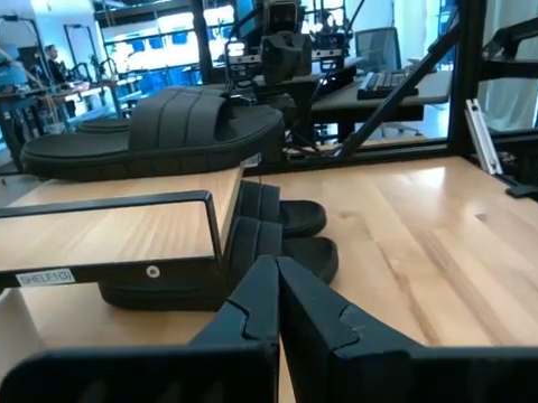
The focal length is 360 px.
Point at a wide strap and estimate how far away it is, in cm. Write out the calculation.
Location: (174, 122)
Endpoints: (131, 120), (218, 120)
Span in pixels = 218 − 131 = 87 px
Actual span ≈ 6.9 cm
Depth = focal length × actual span / span in pixels = 360 × 6.9 / 87 = 28.6 cm
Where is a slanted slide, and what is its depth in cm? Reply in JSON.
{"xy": [196, 134], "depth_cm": 27.9}
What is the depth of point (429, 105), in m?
0.84
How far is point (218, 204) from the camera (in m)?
0.24
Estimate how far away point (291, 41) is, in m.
0.52
